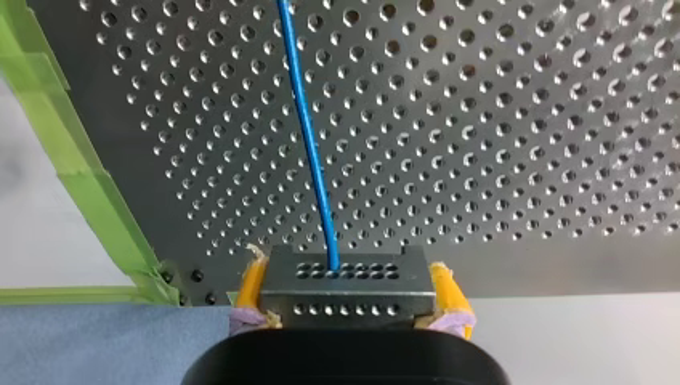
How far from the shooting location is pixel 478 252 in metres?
0.346

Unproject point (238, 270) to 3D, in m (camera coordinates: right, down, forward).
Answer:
(-0.086, 0.053, 0.399)

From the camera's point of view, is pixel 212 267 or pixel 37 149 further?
pixel 212 267

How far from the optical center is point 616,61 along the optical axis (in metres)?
0.248

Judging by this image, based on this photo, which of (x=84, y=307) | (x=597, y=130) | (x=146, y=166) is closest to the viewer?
(x=597, y=130)

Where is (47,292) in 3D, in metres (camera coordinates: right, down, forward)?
(-0.273, 0.080, 0.449)

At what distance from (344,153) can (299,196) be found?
2.11 inches

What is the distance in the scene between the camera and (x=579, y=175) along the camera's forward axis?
0.295m

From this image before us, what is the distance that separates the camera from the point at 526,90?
26.5cm

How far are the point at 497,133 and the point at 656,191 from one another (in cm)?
10.4

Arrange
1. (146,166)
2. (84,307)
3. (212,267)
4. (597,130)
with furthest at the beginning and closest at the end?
(84,307)
(212,267)
(146,166)
(597,130)

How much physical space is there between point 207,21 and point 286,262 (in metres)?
0.204

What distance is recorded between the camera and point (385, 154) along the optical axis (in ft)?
1.012

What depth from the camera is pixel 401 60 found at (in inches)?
10.43

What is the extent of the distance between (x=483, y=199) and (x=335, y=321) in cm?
23.8

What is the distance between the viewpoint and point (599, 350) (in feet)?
1.330

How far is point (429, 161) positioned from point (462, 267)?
96mm

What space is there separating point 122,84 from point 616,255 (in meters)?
0.340

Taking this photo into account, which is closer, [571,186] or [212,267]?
[571,186]

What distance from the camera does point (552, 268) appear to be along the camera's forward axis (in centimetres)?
34.7

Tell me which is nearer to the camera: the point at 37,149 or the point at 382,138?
the point at 382,138

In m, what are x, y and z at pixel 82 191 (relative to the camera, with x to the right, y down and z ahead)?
(-0.193, -0.011, 0.361)

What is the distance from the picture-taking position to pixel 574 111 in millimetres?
269
